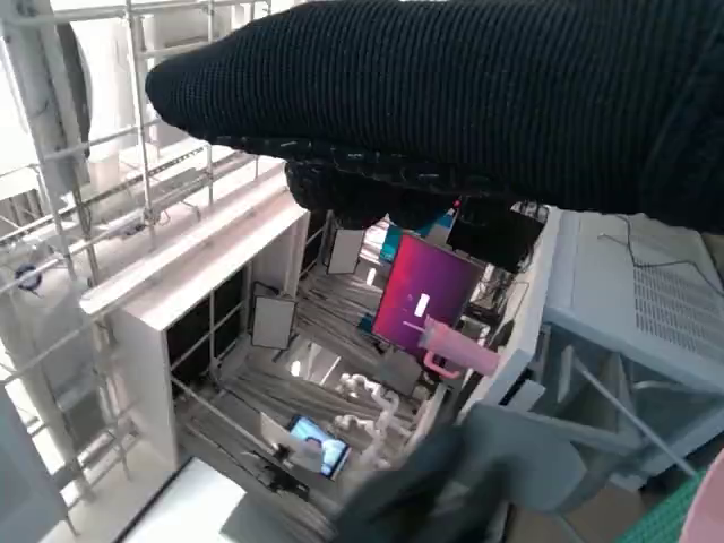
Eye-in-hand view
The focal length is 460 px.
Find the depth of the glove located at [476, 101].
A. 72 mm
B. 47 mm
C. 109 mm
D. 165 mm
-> A
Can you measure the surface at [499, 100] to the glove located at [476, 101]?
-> 3 mm
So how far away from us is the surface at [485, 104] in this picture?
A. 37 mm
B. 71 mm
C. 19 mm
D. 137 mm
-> B
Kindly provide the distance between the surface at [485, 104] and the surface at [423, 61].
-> 12 mm
